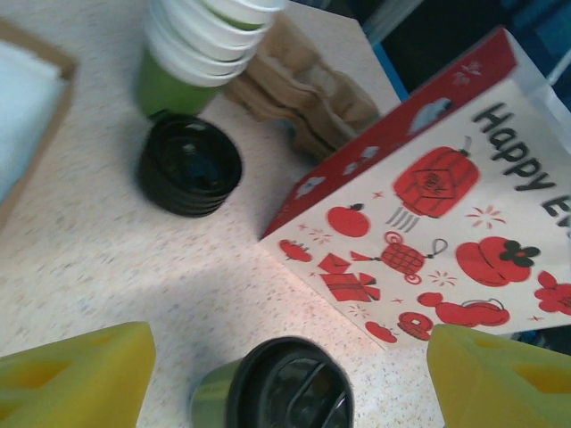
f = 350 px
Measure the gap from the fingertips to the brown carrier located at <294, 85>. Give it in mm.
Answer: 329
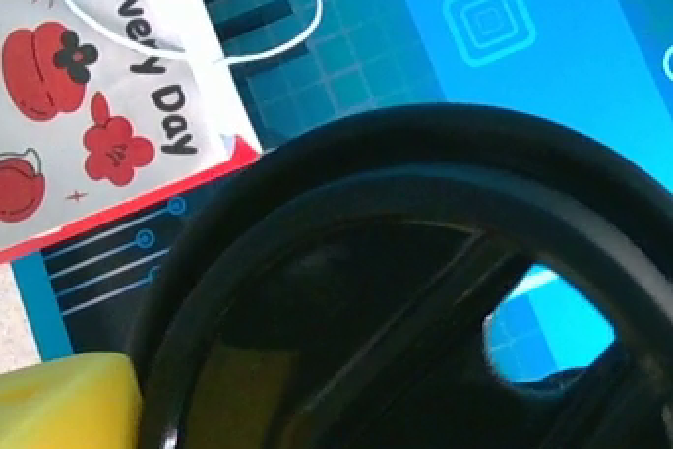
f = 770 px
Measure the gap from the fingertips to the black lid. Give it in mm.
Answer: 3
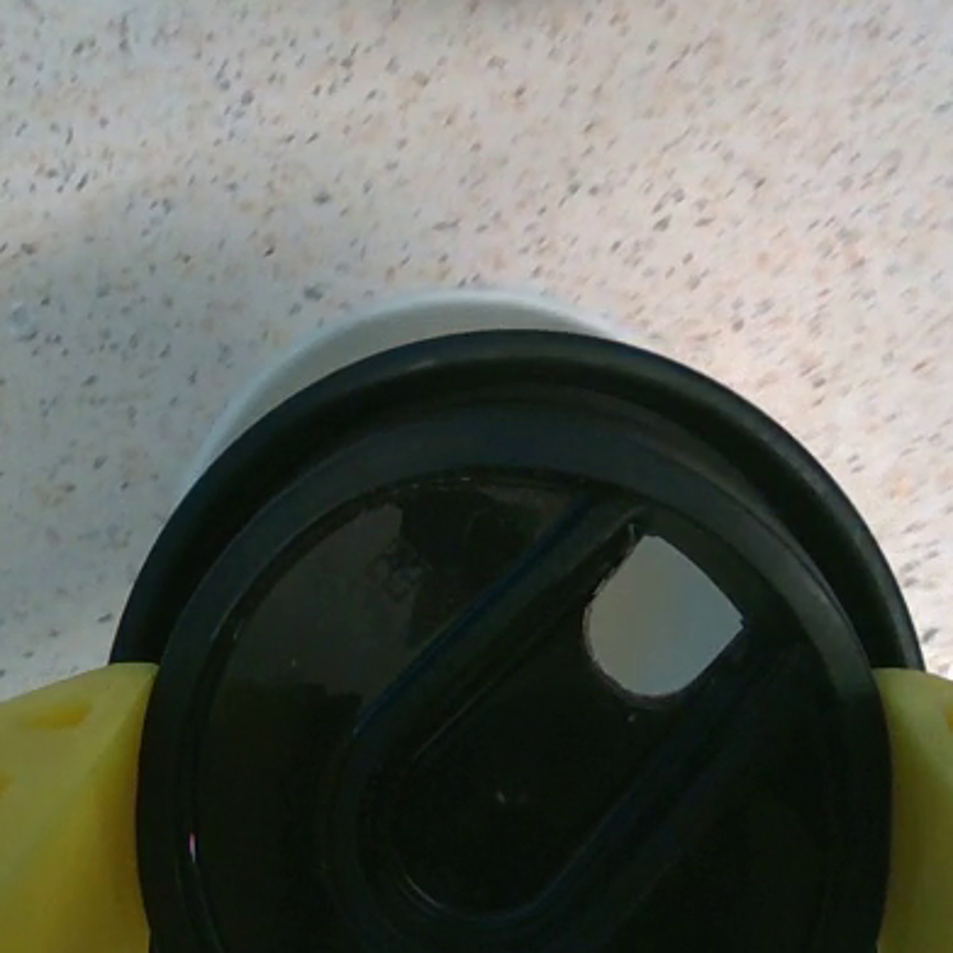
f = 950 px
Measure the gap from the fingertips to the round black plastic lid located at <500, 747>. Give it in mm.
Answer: 5
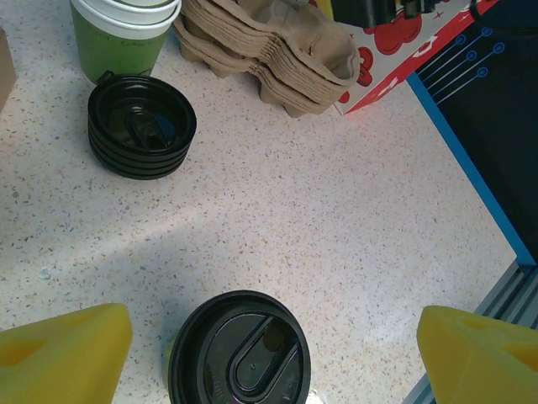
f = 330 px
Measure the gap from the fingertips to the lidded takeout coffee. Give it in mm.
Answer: 105
